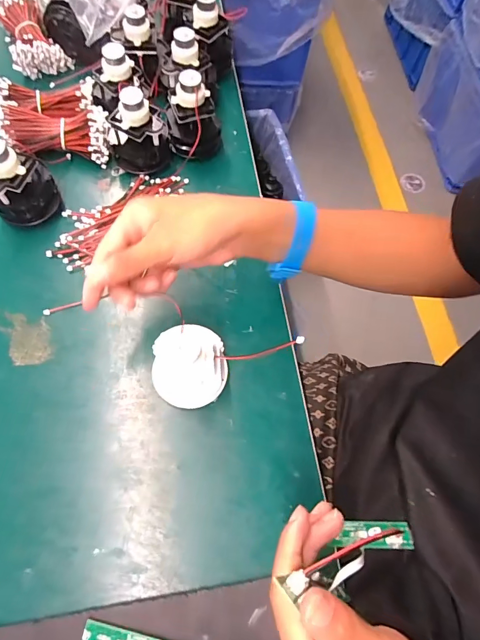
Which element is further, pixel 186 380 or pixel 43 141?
pixel 43 141

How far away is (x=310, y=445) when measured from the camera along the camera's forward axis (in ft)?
1.159

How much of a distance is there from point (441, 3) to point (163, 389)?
190.9 cm

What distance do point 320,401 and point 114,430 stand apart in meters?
0.238

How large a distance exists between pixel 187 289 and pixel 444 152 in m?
1.416

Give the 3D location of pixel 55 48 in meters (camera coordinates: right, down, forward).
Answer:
(-0.242, -0.352, 0.493)

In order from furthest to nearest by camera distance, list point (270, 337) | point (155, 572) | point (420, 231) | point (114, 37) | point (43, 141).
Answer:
point (114, 37) > point (43, 141) > point (270, 337) > point (420, 231) > point (155, 572)

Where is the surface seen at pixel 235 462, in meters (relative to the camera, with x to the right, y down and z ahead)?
(-0.005, 0.131, 0.339)

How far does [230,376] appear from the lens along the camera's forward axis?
36.3 cm

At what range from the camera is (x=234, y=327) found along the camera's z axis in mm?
394

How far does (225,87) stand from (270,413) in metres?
0.441

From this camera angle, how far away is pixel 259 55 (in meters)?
1.110

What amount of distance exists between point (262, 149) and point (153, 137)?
2.792ft

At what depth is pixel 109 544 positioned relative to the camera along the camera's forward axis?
0.302 m

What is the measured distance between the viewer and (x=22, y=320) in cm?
37.3

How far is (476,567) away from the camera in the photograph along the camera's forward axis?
0.283 metres

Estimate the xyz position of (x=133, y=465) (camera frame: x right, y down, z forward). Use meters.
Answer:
(-0.097, 0.133, 0.330)

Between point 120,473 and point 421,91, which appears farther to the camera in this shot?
point 421,91

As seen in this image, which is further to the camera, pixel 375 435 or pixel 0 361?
pixel 375 435

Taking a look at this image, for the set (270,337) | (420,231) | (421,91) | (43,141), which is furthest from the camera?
(421,91)

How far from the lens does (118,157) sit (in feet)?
1.478

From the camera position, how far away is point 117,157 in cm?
45.1

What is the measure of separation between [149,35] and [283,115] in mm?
937
